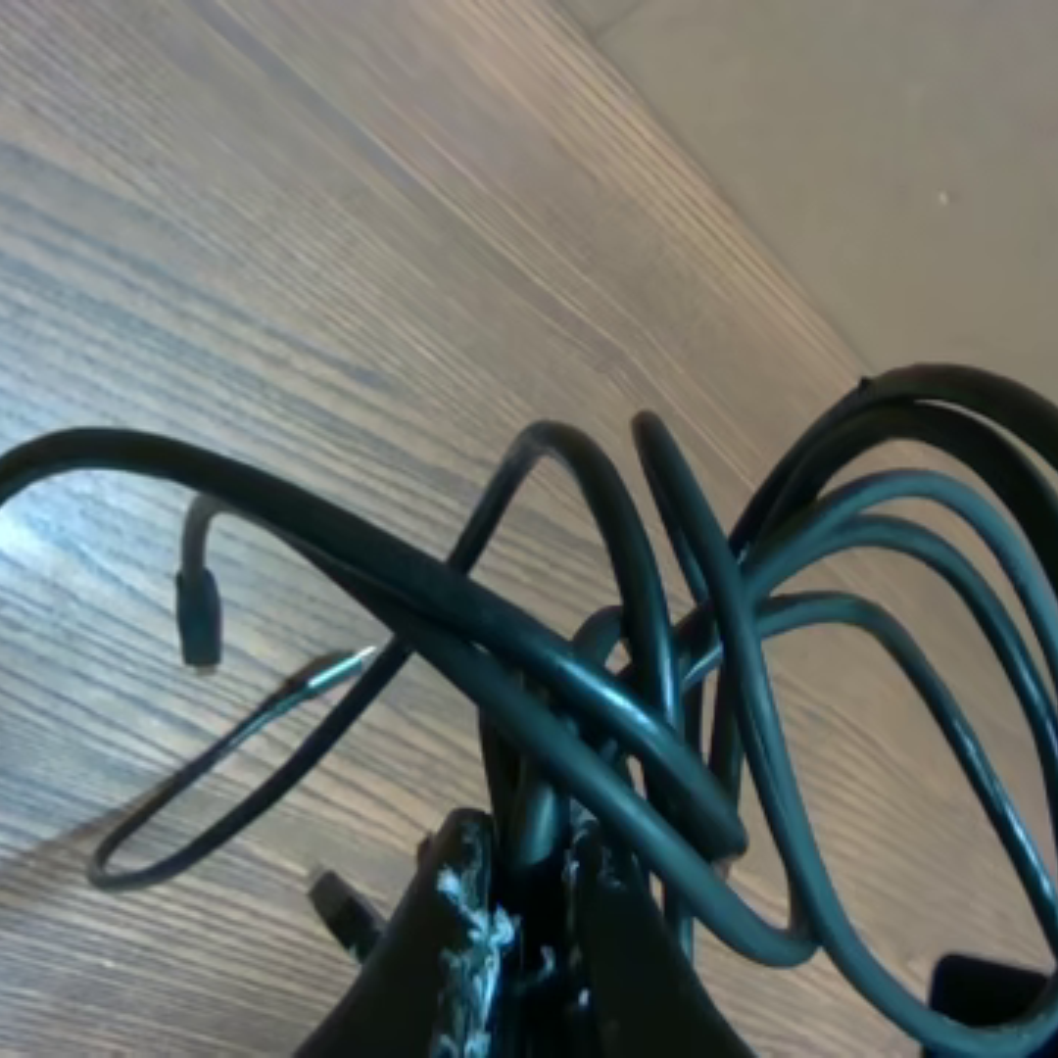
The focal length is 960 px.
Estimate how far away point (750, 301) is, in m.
0.60
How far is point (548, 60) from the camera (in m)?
0.50
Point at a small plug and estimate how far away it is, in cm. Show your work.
Pixel: (201, 603)
Edge pixels: (199, 568), (199, 668)
Size in the image = 668 - 568 = 100 px
Physical size ≈ 3.5 cm
Distance from the camera = focal length × physical size / size in the image = 960 × 3.5 / 100 = 33.6 cm
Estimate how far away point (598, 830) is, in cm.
8.8
